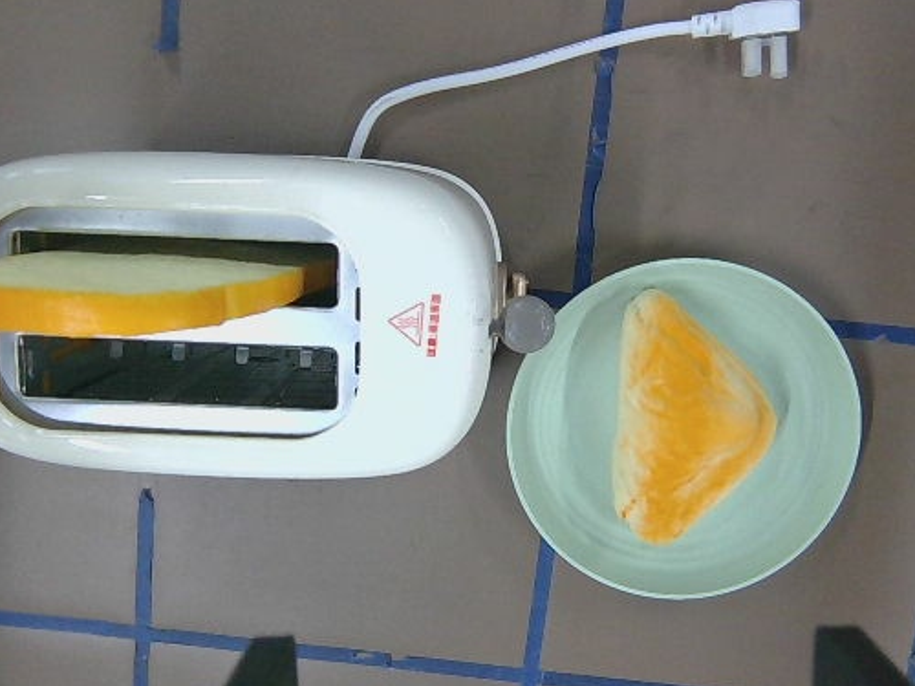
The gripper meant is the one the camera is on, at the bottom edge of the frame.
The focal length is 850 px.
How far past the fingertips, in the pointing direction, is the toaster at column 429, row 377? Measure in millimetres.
Roughly 181 mm
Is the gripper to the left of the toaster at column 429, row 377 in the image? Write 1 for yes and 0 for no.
0
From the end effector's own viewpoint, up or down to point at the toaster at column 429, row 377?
Up
